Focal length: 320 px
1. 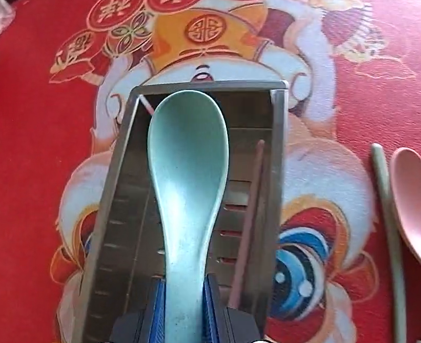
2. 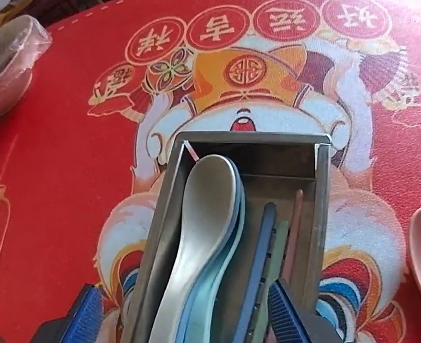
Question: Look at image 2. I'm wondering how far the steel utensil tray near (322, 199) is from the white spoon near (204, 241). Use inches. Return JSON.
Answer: {"result_in": 2.8}

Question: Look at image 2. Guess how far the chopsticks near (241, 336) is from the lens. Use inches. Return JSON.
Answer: {"result_in": 6.6}

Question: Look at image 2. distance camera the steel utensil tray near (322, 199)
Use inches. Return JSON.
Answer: {"result_in": 6.3}

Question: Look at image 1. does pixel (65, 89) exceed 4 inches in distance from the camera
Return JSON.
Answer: {"result": true}

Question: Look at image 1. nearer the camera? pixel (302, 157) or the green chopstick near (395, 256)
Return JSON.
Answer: {"result": "green chopstick near (395, 256)"}

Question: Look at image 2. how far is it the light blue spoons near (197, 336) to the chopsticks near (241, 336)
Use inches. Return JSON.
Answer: {"result_in": 1.0}

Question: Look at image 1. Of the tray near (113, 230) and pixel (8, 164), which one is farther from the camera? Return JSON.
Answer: {"result": "pixel (8, 164)"}

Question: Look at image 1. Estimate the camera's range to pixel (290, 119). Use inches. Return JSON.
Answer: {"result_in": 8.2}

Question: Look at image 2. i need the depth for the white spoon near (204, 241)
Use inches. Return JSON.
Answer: {"result_in": 7.2}

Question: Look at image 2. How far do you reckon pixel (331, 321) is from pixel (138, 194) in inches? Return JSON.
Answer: {"result_in": 6.5}

